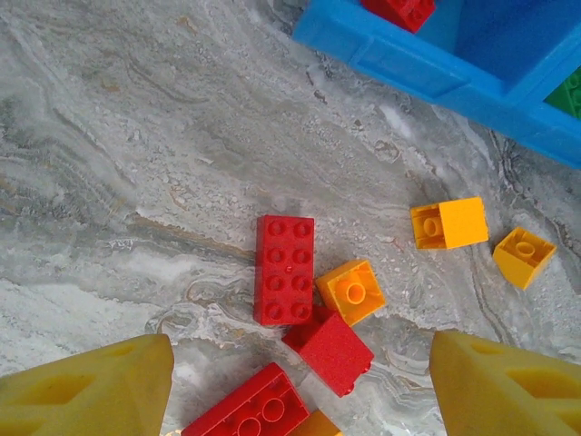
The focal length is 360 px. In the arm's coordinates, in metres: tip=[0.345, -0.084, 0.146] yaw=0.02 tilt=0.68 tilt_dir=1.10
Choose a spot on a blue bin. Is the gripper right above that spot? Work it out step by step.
Blue bin: pixel (408, 64)
Where the gripper would land: (222, 305)
Gap right in the image ≈ 0.104 m
Gap up in the image ≈ 0.148 m
Image right, in the arm's axes = (cos(yaw), sin(yaw)) = (cos(0.02), sin(0.02)) = (1.000, 0.020)
Image up, in the arm's axes = (-sin(yaw), cos(yaw)) = (-0.020, 1.000)
Move = gap right × image right + gap up × image up = 0.104 × (1.000, 0.020) + 0.148 × (-0.020, 1.000) = (0.101, 0.150) m
Target = tip + move = (0.345, -0.084) + (0.101, 0.150) = (0.446, 0.066) m
Distance to move = √(0.101² + 0.150²) = 0.181 m
Lined up (within 0.02 m)? 0.181 ≥ 0.02, so no
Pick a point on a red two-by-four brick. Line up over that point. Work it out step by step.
Red two-by-four brick: pixel (283, 271)
Where the gripper would land: (222, 305)
Gap right in the image ≈ 0.031 m
Gap up in the image ≈ 0.020 m
Image right, in the arm's axes = (cos(yaw), sin(yaw)) = (cos(0.02), sin(0.02)) = (1.000, 0.020)
Image up, in the arm's axes = (-sin(yaw), cos(yaw)) = (-0.020, 1.000)
Move = gap right × image right + gap up × image up = 0.031 × (1.000, 0.020) + 0.020 × (-0.020, 1.000) = (0.031, 0.021) m
Target = tip + move = (0.345, -0.084) + (0.031, 0.021) = (0.376, -0.063) m
Distance to move = √(0.031² + 0.021²) = 0.037 m
Lined up before moving (within 0.02 m)? 0.037 ≥ 0.02, so no
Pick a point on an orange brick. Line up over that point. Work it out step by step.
Orange brick: pixel (350, 291)
Where the gripper would land: (222, 305)
Gap right in the image ≈ 0.078 m
Gap up in the image ≈ 0.007 m
Image right, in the arm's axes = (cos(yaw), sin(yaw)) = (cos(0.02), sin(0.02)) = (1.000, 0.020)
Image up, in the arm's axes = (-sin(yaw), cos(yaw)) = (-0.020, 1.000)
Move = gap right × image right + gap up × image up = 0.078 × (1.000, 0.020) + 0.007 × (-0.020, 1.000) = (0.078, 0.009) m
Target = tip + move = (0.345, -0.084) + (0.078, 0.009) = (0.423, -0.075) m
Distance to move = √(0.078² + 0.009²) = 0.079 m
Lined up before moving (within 0.02 m)? 0.079 ≥ 0.02, so no
